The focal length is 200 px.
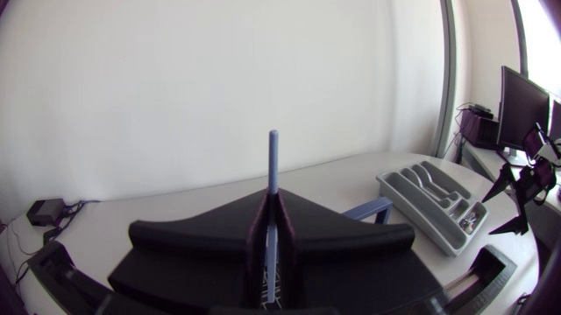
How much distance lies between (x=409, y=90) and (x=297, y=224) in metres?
1.10

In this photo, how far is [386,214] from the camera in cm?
22.6

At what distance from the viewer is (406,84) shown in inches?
31.95

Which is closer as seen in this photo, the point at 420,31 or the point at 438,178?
the point at 438,178

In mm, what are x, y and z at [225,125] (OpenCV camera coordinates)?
(-145, -54, 608)

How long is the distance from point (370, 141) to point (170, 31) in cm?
89.8

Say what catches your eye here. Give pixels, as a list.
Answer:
- thin blue utensil (273, 162)

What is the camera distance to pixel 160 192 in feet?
2.00

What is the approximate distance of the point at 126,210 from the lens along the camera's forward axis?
49.7 cm

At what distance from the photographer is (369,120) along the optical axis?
79.7 centimetres

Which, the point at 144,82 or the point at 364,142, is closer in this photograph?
the point at 144,82

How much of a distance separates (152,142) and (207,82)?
256 mm

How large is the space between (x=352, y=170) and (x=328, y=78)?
352mm

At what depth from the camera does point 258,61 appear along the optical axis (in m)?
0.57

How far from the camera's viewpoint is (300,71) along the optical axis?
623mm

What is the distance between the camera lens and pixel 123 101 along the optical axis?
18.44 inches

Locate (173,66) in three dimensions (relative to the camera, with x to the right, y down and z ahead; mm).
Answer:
(-285, -221, 492)

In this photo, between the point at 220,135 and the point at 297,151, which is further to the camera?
the point at 297,151
